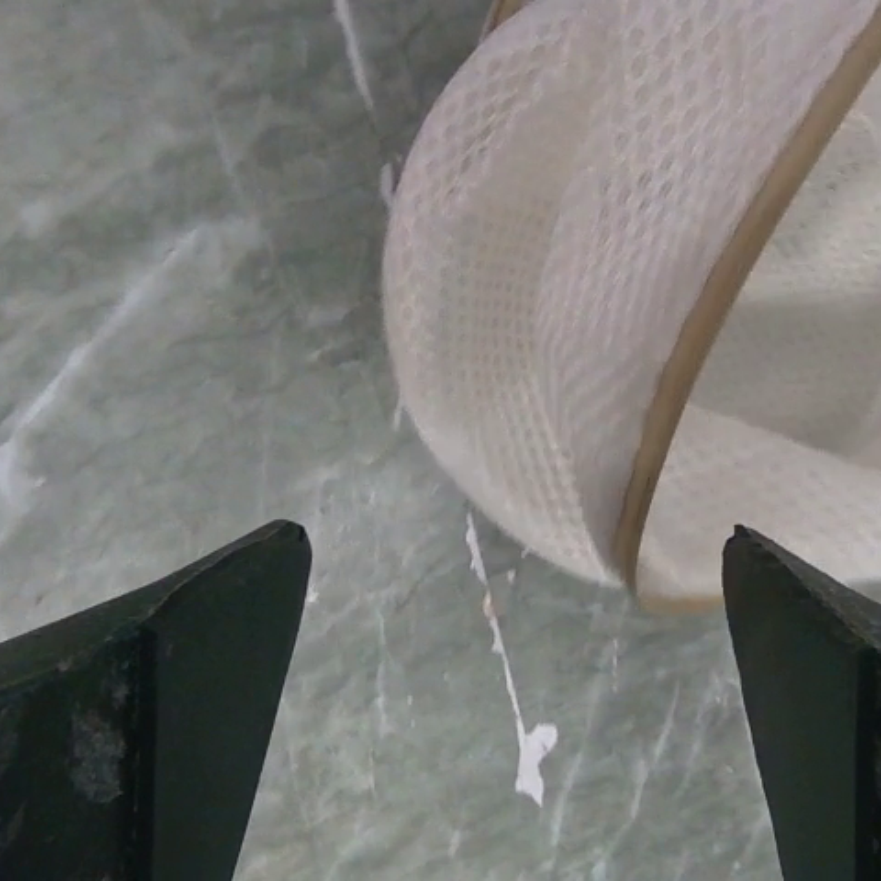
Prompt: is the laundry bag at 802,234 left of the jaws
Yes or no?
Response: No

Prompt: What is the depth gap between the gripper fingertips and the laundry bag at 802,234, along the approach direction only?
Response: 0.113 meters.

